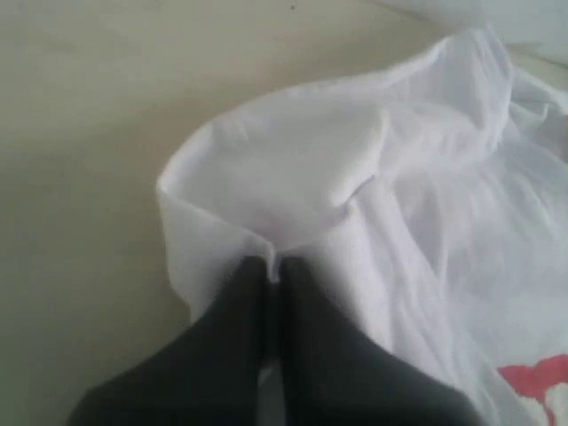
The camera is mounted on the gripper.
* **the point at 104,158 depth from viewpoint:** 5.2 inches.
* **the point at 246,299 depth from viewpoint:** 3.8 inches.
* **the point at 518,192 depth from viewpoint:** 8.3 inches.
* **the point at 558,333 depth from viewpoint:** 7.9 inches.
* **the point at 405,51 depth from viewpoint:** 8.3 inches.
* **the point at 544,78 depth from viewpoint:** 10.3 inches.
